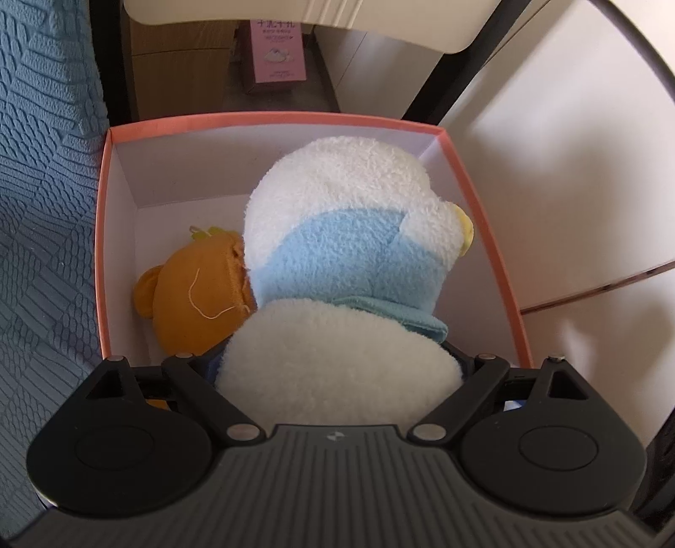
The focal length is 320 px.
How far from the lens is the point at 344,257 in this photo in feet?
0.326

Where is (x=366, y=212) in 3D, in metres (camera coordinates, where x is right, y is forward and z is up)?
(0.008, 0.099, 0.020)

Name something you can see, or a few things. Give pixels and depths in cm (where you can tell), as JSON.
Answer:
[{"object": "blue textured cover", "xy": [42, 210]}, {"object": "orange bear plush", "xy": [198, 290]}, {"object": "pink carton", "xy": [278, 55]}, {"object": "pink-rimmed box", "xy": [270, 120], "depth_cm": 21.6}]

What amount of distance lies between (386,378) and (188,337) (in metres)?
0.138

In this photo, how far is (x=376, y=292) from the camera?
10.0 cm

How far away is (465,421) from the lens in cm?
6.6

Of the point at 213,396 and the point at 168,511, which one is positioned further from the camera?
the point at 213,396

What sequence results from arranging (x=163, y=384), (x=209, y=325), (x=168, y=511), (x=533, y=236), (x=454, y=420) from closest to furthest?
(x=168, y=511) → (x=454, y=420) → (x=163, y=384) → (x=209, y=325) → (x=533, y=236)

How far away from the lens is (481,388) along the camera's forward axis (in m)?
0.080

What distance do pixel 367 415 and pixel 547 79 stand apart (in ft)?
1.437

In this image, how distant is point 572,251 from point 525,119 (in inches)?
7.18

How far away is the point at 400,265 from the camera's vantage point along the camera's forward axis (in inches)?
3.92

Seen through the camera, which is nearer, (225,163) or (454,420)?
(454,420)

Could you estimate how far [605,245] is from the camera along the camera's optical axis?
0.265 m

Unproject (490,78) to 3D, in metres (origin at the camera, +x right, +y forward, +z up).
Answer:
(0.217, 0.360, 0.285)

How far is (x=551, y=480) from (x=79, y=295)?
290mm

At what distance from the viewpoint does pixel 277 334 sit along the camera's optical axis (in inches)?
3.67

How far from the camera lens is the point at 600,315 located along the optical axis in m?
0.276
